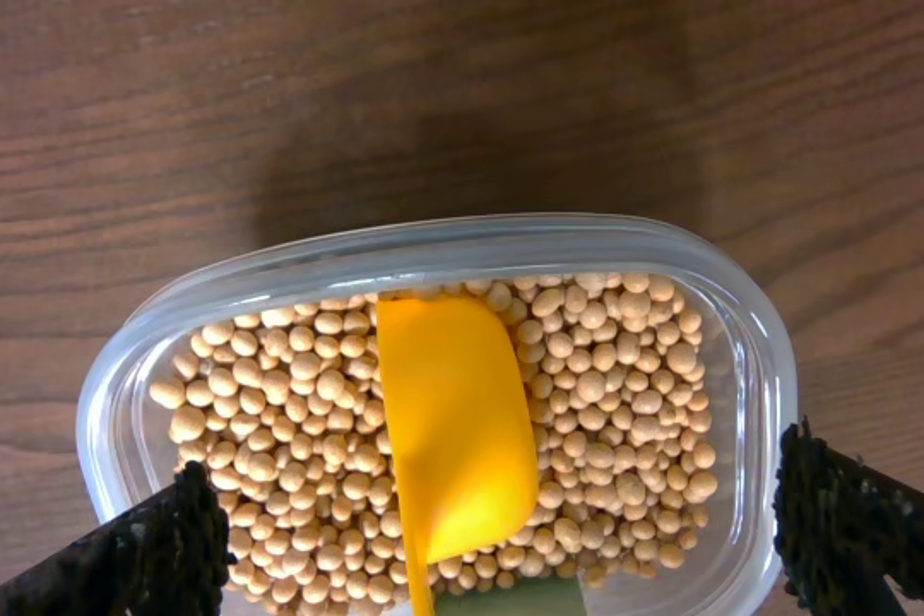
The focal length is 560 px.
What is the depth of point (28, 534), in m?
0.213
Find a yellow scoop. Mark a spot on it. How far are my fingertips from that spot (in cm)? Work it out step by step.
Where the fingertips would meet: pixel (479, 508), depth ≈ 9.5 cm
Yellow scoop: pixel (454, 390), depth ≈ 12.6 cm
Ahead = object depth − fingertip depth = 12.6 − 9.5 = 3.1 cm
Right of the fingertips ≈ -0.6 cm
Down from the fingertips ≈ -1.5 cm
Total distance = √(ahead² + right² + down²) = √(3.1² + (-0.6)² + (-1.5)²) = 3.5 cm
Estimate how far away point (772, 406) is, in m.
0.126
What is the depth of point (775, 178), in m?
0.181
